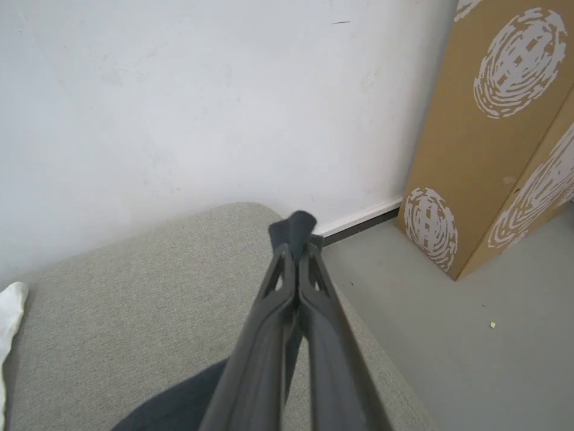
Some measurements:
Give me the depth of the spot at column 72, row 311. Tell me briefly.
The distance between the lens and the spot at column 72, row 311 is 37.3 centimeters.
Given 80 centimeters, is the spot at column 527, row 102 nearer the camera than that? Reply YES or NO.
YES.
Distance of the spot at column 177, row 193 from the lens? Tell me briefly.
Looking through the camera, the spot at column 177, row 193 is about 58.5 centimeters away.
